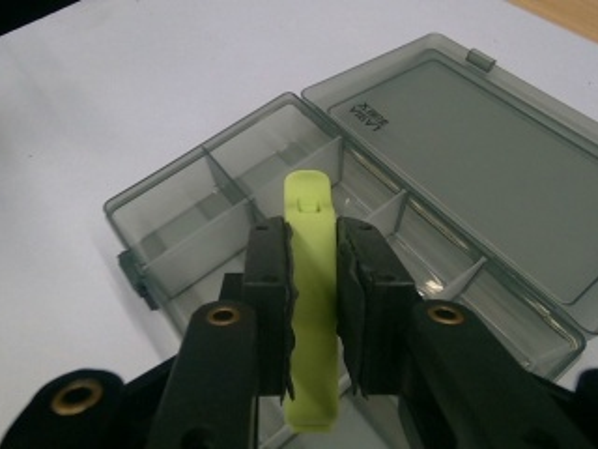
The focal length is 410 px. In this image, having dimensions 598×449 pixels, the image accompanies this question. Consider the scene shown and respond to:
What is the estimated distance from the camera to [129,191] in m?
0.22

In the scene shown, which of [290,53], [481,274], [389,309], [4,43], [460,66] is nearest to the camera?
[389,309]

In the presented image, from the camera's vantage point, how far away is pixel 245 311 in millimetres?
65

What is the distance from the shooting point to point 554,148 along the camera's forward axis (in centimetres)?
25.9

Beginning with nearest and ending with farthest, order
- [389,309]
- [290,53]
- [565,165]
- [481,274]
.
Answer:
1. [389,309]
2. [481,274]
3. [565,165]
4. [290,53]

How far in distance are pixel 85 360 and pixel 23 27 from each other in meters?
0.34

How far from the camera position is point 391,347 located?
0.07 meters

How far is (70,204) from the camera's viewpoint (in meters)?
0.27

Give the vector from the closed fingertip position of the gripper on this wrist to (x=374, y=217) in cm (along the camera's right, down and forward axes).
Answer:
(3.5, -1.0, 9.0)

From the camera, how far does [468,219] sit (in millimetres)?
237

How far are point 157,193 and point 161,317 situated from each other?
0.07 metres

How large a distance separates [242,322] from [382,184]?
195 millimetres

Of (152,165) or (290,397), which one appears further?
(152,165)

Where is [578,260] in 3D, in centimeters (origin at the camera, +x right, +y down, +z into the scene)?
(14.6, 1.9, 22.0)

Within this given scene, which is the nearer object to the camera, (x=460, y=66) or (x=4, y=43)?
(x=460, y=66)

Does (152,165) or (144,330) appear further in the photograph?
(152,165)

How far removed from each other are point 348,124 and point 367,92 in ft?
0.11

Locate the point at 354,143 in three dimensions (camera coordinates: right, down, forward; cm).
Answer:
(3.0, -4.5, 22.6)

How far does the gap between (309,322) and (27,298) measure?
8.66 inches

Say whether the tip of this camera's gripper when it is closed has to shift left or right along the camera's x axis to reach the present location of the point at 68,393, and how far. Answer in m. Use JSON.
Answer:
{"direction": "left", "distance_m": 0.034}

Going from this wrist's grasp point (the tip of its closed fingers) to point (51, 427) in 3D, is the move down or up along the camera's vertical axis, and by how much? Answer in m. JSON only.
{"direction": "down", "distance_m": 0.018}

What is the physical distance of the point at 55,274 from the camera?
23.9 centimetres

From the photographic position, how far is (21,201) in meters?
0.27

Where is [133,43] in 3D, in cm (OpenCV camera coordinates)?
(-14.6, -15.9, 34.9)

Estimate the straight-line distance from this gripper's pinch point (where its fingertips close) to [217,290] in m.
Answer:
0.13

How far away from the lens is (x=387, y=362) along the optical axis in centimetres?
7.4

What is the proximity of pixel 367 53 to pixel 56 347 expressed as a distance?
0.975ft
